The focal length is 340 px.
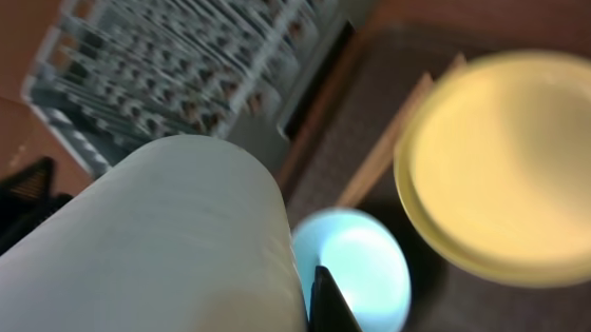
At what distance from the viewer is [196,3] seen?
0.530 m

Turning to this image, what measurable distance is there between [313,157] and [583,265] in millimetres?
249

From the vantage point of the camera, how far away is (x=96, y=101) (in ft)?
1.996

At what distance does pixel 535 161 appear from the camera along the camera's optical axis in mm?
281

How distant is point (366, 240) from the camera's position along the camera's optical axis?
321 millimetres

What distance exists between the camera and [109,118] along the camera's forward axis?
0.575m

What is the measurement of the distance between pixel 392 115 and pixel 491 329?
0.209 m

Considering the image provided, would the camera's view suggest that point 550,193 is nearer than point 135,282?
No

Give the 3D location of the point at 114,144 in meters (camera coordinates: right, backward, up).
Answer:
(-0.288, -0.542, 0.034)

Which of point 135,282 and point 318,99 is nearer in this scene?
point 135,282

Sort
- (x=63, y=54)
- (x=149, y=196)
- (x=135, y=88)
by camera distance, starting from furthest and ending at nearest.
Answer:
(x=63, y=54) → (x=135, y=88) → (x=149, y=196)

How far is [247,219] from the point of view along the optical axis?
0.089 meters

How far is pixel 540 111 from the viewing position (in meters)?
0.286

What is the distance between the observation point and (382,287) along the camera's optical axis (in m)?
0.312

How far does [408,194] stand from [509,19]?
191mm

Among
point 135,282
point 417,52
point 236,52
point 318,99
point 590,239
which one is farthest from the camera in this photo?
point 236,52

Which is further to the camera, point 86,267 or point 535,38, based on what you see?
point 535,38

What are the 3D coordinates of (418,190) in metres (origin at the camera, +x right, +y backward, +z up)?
(0.115, -0.320, -0.023)

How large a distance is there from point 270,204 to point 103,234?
0.156 feet

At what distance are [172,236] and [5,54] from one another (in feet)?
2.844

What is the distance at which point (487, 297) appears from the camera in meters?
0.276

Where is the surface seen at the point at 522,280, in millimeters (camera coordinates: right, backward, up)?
(172, -255, -87)

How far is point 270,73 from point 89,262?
0.306 metres
